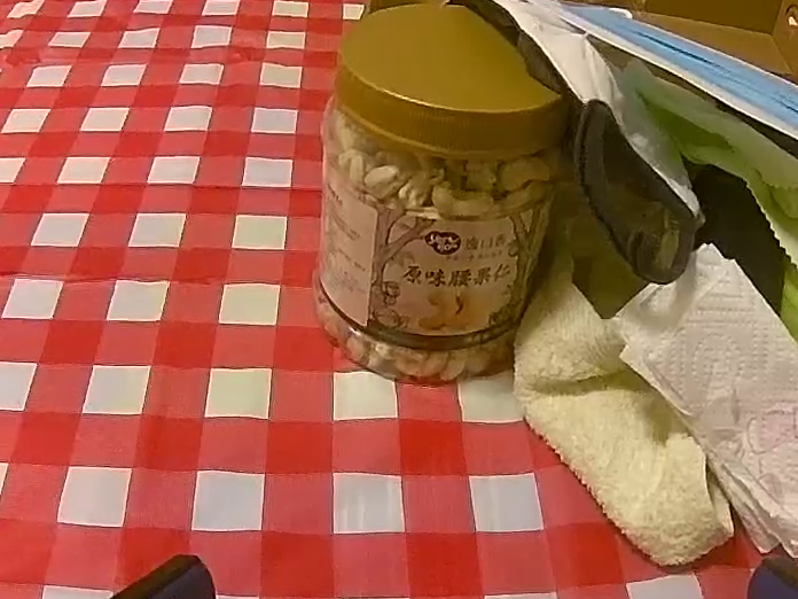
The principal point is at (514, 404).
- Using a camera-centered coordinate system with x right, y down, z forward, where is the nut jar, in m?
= [-0.014, -0.078, 0.294]
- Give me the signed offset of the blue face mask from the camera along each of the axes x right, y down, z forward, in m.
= [0.106, -0.106, 0.316]
